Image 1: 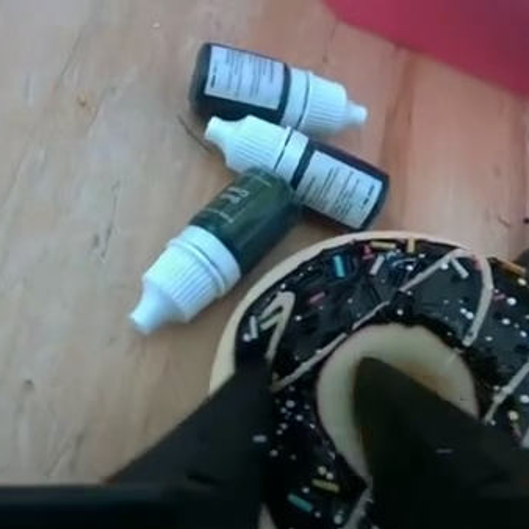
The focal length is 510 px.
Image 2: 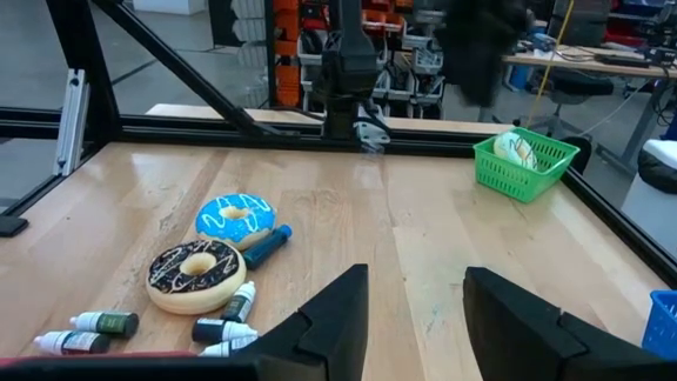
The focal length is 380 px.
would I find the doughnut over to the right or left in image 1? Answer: Right.
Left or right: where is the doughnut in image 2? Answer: Left.
